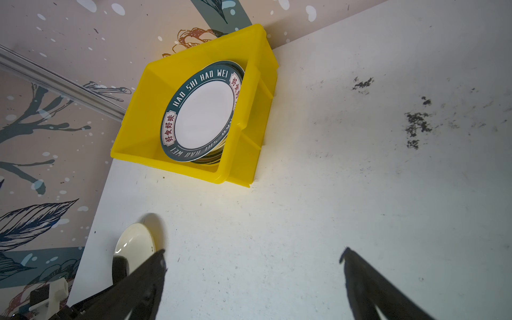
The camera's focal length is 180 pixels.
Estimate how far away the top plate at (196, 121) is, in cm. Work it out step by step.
Physical size ≈ 18.4 cm
Edges: (185, 161), (212, 64)
Size in pixels = sqrt((212 - 185)^2 + (161 - 64)^2) = 101 px
Depth = focal length * physical size / size in pixels = 180 * 18.4 / 101 = 32.8 cm
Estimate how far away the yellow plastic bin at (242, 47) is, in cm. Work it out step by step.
Physical size ≈ 24.3 cm
Edges: (180, 173), (213, 40)
Size in pixels = sqrt((213 - 180)^2 + (173 - 40)^2) = 137 px
Depth = focal length * physical size / size in pixels = 180 * 24.3 / 137 = 31.9 cm
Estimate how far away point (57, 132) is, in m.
0.573
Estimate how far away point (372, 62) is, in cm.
27.6
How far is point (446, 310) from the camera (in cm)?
17.1
